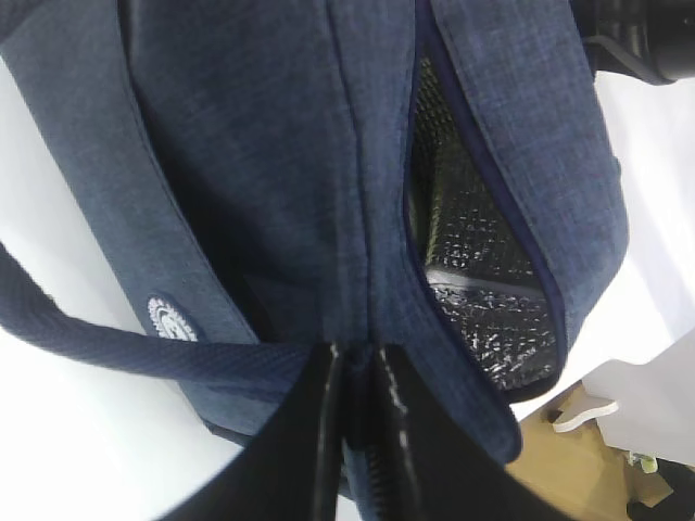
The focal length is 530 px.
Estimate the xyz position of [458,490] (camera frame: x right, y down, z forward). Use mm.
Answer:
(14, 31, 67)

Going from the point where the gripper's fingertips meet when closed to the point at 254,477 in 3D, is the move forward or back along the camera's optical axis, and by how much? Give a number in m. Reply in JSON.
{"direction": "back", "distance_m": 0.050}

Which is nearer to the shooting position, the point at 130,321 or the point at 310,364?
the point at 310,364

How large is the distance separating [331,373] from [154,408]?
0.201 meters

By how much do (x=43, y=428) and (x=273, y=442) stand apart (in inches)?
8.48

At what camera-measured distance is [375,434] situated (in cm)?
10.1

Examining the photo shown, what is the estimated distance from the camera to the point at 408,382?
9.8 centimetres

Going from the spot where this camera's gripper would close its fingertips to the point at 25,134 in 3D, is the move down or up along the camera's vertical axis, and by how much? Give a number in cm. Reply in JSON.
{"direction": "up", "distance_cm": 8.2}

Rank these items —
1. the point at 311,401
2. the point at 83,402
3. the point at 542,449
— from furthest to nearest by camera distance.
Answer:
the point at 542,449 → the point at 83,402 → the point at 311,401

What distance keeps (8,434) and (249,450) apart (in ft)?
0.711

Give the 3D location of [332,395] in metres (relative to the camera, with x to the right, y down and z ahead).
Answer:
(-0.003, 0.027, 0.093)

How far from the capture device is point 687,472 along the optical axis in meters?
1.057

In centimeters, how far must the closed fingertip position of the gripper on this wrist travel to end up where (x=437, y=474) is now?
5.1

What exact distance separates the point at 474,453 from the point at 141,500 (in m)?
0.241

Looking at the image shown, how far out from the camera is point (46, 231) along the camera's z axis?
9.82 inches

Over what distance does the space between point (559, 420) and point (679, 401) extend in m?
0.228

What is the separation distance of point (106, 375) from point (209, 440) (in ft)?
0.205

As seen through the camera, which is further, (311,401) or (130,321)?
(130,321)

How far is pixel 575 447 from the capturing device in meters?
1.110

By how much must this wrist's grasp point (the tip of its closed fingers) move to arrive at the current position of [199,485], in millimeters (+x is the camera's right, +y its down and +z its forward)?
(-79, 93, 157)

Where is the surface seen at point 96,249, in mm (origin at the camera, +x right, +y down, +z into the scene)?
(-121, 3, 259)

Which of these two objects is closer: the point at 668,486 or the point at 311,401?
the point at 311,401

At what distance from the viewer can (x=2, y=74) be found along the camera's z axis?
0.799 feet

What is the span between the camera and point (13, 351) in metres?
0.240

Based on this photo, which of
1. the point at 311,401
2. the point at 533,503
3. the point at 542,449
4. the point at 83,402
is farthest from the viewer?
the point at 542,449

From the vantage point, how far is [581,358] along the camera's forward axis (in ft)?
1.384

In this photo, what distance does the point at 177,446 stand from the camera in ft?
0.895
